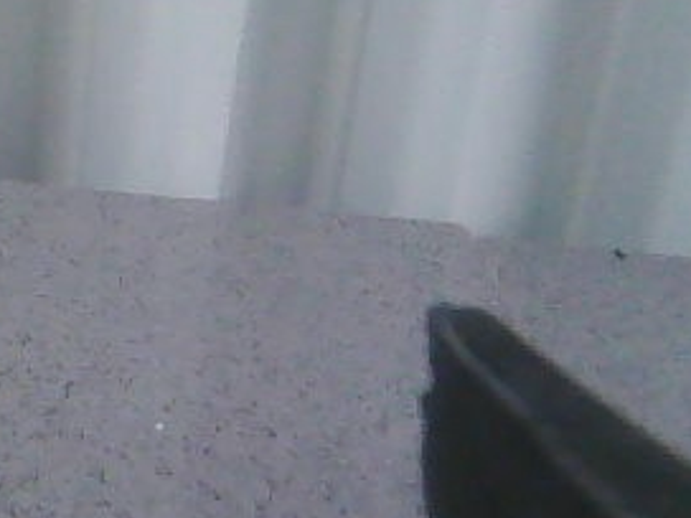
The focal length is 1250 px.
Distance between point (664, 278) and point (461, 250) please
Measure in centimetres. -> ~9.8 centimetres
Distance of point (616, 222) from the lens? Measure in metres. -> ~0.687 metres
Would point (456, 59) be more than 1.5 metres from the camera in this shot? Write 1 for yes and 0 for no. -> 0
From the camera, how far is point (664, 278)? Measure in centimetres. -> ~64.6 centimetres
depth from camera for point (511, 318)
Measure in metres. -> ~0.578 metres
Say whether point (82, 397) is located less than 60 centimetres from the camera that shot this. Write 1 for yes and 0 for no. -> 1
